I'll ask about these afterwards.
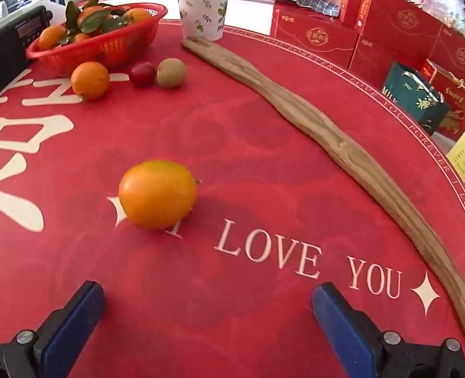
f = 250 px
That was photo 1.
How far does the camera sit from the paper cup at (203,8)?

~23.7 cm.

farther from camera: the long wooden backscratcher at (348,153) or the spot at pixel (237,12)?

The spot at pixel (237,12).

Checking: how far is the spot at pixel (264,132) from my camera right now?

~17.7 cm.

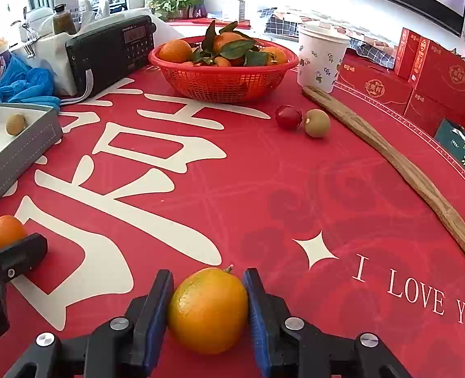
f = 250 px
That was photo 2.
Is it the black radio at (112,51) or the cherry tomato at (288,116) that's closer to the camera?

The cherry tomato.

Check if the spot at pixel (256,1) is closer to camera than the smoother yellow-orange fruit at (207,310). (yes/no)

No.

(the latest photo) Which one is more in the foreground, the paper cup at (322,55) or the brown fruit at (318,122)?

The brown fruit.

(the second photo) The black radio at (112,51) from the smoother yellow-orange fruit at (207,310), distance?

~33.9 cm.

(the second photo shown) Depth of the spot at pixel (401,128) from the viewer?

~27.4 cm.

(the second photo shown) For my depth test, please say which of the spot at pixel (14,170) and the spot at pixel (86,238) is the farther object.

The spot at pixel (14,170).

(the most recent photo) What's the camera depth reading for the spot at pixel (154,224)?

~14.9 cm.

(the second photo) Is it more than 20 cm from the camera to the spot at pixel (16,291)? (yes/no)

No.

